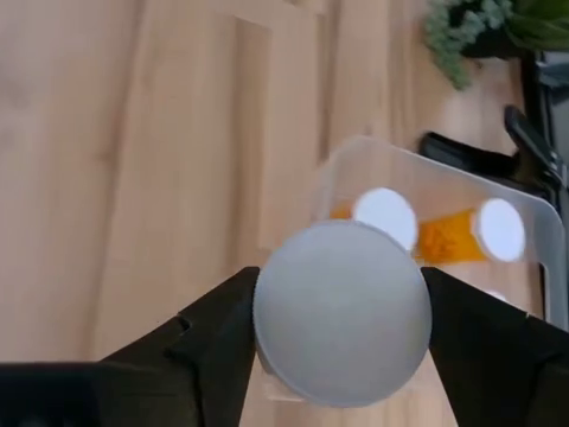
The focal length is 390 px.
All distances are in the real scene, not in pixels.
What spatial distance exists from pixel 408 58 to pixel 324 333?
1.107ft

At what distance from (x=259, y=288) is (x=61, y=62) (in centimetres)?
23.4

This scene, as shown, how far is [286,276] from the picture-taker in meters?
0.094

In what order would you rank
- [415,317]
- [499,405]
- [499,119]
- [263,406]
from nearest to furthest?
[499,405]
[415,317]
[263,406]
[499,119]

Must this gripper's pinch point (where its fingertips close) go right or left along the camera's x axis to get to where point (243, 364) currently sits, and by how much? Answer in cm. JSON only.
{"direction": "left", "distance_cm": 2.7}

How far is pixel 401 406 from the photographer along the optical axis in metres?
0.286

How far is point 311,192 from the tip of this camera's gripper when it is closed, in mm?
189

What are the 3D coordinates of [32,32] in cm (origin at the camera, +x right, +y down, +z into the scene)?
(-15.5, -11.1, 24.8)

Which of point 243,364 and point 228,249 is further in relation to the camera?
point 228,249

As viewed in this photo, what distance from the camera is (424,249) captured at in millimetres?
313

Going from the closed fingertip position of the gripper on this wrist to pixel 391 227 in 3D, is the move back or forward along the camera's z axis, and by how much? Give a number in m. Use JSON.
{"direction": "forward", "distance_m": 0.121}

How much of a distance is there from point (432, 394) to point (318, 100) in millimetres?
253

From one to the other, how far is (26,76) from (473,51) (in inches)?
14.25

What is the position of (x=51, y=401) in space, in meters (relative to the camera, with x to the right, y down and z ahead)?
(-0.021, 0.017, 0.037)

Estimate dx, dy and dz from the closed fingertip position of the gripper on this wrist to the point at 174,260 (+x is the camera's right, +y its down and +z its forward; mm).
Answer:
(-87, 10, 142)

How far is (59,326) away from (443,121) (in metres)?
0.344

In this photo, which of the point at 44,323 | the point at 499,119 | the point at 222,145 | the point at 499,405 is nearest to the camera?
the point at 499,405

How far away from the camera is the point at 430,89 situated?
0.361m

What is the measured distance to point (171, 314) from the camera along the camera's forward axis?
24.3cm

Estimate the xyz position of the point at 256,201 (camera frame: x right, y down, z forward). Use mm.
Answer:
(-19, -9, 277)

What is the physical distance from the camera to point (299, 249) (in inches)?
3.76

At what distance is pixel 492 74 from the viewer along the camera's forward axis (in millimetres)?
396

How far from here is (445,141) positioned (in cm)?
33.6

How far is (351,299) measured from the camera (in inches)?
3.61

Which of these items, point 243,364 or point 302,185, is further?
point 302,185

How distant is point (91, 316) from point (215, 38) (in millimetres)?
207

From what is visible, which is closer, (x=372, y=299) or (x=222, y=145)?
(x=372, y=299)
